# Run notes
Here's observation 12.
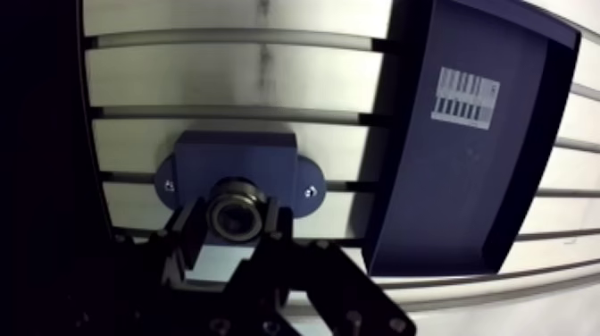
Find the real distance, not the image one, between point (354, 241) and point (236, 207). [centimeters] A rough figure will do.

13

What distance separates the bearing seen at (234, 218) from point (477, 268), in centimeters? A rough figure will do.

21

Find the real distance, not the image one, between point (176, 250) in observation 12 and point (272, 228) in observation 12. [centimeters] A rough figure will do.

4

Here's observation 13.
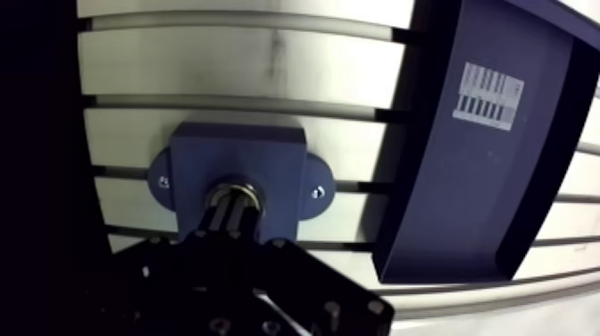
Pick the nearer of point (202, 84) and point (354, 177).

point (202, 84)

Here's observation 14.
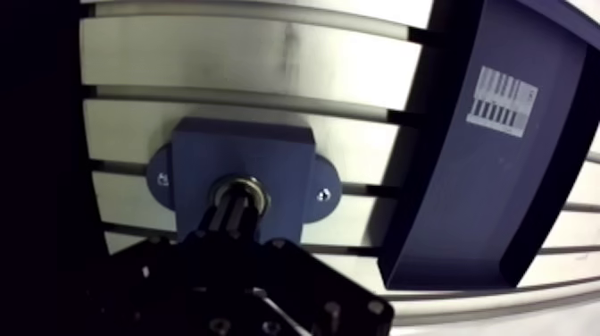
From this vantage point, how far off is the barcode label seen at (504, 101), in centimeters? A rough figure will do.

18

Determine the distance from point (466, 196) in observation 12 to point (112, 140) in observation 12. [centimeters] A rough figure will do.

27

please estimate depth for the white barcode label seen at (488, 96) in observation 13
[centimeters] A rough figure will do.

19

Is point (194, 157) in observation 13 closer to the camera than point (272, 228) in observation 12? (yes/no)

No

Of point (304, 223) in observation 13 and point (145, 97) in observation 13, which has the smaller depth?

point (145, 97) in observation 13

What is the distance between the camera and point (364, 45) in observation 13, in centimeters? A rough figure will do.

18

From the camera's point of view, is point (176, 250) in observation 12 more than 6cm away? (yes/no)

Yes

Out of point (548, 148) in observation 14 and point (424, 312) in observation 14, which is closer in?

point (548, 148) in observation 14

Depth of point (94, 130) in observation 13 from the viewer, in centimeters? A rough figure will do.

19

